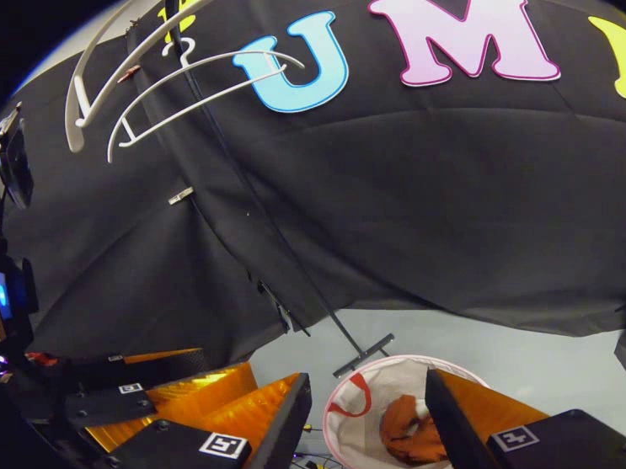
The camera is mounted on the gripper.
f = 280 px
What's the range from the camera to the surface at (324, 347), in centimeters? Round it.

112

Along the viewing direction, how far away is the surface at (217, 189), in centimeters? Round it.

91

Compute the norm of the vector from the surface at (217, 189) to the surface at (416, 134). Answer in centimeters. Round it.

68

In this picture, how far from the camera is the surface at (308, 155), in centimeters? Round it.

75

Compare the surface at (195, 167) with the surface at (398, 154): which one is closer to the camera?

surface at (398, 154)

